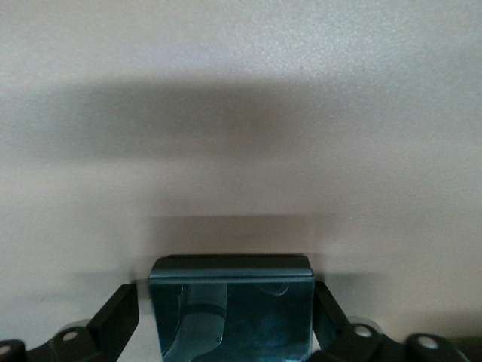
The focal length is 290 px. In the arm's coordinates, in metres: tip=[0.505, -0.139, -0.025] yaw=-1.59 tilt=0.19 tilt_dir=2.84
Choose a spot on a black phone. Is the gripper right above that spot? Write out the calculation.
Black phone: pixel (230, 308)
Spot straight below the gripper: (223, 288)
Gap right in the picture ~ 0.007 m
Gap up in the picture ~ 0.015 m (as if seen from straight overhead; perspective puts the point's pixel below the landing spot)
Picture right, in the arm's axes = (cos(yaw), sin(yaw)) = (cos(-1.59), sin(-1.59)) = (-0.019, -1.000)
Picture up, in the arm's axes = (-sin(yaw), cos(yaw)) = (1.000, -0.019)
Move = gap right * picture right + gap up * picture up = 0.007 * (-0.019, -1.000) + 0.015 * (1.000, -0.019) = (0.015, -0.007) m
New position = tip + move = (0.505, -0.139) + (0.015, -0.007) = (0.520, -0.146) m
Distance to move = sqrt(0.015**2 + (-0.007)**2) = 0.017 m
Lined up (within 0.02 m)? 0.017 < 0.02, so yes
